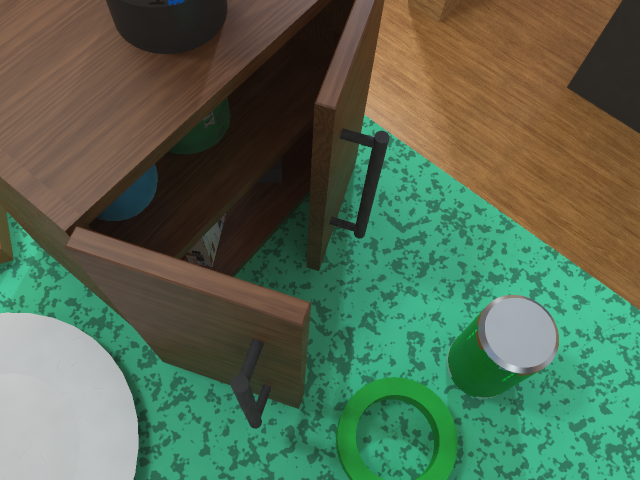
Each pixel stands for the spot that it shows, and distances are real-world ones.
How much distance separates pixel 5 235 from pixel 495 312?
487 millimetres

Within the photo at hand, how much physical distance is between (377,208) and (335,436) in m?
0.245

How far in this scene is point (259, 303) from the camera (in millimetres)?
328

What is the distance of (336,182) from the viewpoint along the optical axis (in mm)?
533

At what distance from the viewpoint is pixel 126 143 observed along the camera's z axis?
36.6 centimetres

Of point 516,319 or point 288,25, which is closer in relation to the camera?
point 288,25

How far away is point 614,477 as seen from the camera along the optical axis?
568 millimetres

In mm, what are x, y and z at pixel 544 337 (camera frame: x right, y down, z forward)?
(181, 79, 494)

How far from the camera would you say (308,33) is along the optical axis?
553 mm

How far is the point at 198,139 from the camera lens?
0.499m

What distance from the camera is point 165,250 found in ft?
1.589

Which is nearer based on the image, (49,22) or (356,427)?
(49,22)

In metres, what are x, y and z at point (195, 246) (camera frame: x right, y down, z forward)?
(-0.118, 0.006, 0.580)

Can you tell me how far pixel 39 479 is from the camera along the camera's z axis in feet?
1.786

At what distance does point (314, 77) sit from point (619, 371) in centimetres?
41.5

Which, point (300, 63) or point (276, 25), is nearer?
point (276, 25)

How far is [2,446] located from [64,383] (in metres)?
0.073

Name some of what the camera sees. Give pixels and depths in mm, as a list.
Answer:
- can (503,346): 489 mm
